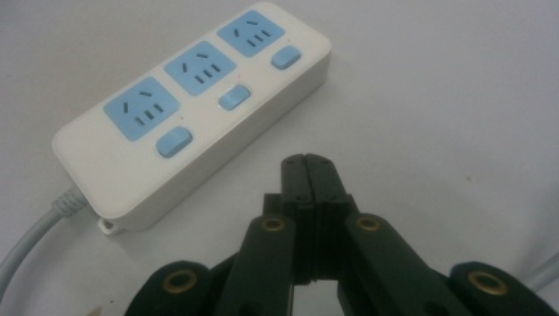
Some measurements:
camera range to the spot at pixel [33, 186] (millimeters) = 176
the spot at pixel [78, 166] distance from lens (millimeters) = 148
closest to lens, the spot at pixel [253, 140] or the spot at pixel [131, 57] = spot at pixel [253, 140]
camera-to-spot at pixel [514, 228] distance (millimeters) = 160
the spot at pixel [197, 237] depth (millimeters) = 161
the spot at pixel [414, 158] observed depth (millimeters) = 180
